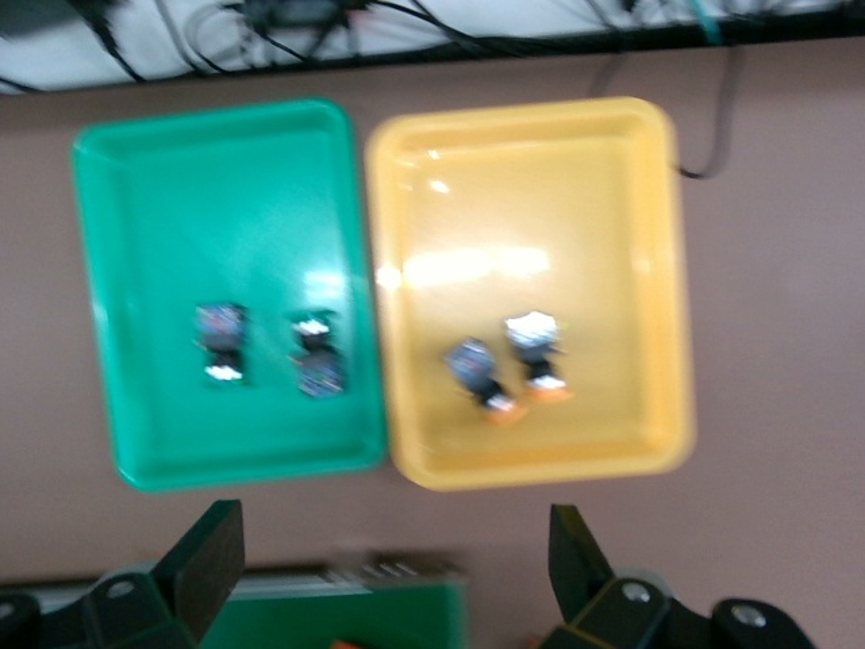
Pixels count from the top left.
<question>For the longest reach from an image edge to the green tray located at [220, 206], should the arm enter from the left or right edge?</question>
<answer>right</answer>
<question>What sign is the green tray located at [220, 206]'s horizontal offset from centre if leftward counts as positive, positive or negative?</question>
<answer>positive</answer>
